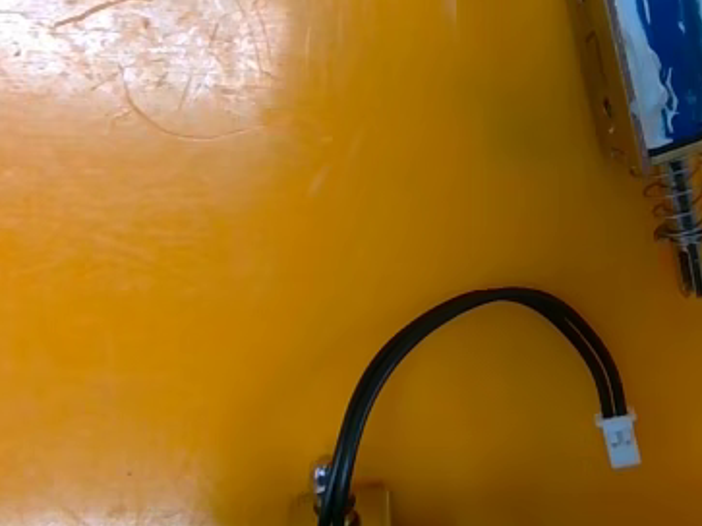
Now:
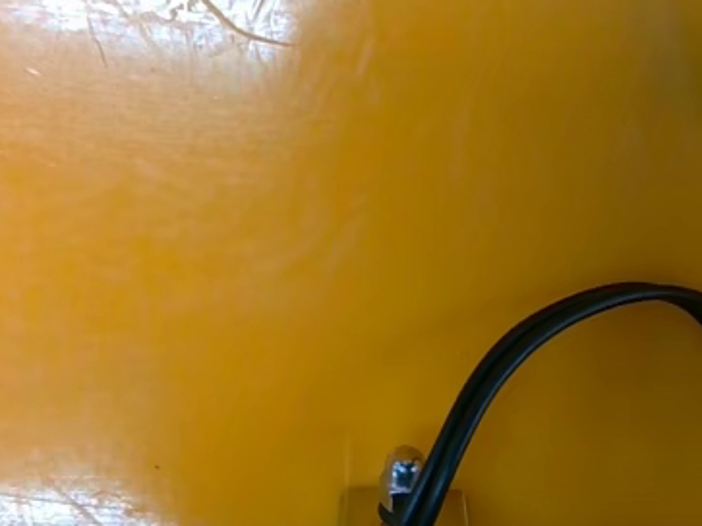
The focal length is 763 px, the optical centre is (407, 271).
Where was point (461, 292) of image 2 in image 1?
[359, 315]
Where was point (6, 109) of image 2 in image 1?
out of view
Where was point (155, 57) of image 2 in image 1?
[103, 154]
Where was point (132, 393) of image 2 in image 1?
[105, 416]
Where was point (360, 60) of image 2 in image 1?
[261, 144]
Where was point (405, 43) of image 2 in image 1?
[294, 129]
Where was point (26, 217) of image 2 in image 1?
[11, 284]
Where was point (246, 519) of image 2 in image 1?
[206, 510]
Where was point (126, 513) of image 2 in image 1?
[108, 515]
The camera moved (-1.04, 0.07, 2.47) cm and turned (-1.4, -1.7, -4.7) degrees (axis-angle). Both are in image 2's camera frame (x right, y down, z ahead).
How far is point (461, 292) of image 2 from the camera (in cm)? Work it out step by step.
In image 1: (359, 315)
Lens distortion: small
With the camera's turn undone = (359, 315) rotated by (1.4, 1.7, 4.7) degrees = (379, 293)
Parallax in x = 379 - 461 = -82 px
Pixels from centre = 379 - 407 = -28 px
Depth = (focal length * move right - pixels from centre * move ahead) / parallax = (763 * (-1.04) - (-28) * 2.47) / (-82) = (-793.52 - (-69.16)) / (-82) = -724.36 / (-82) = 8.8 cm
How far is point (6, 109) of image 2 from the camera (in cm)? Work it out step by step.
In image 1: out of view, so can't triangulate
Depth ~ 7.9 cm
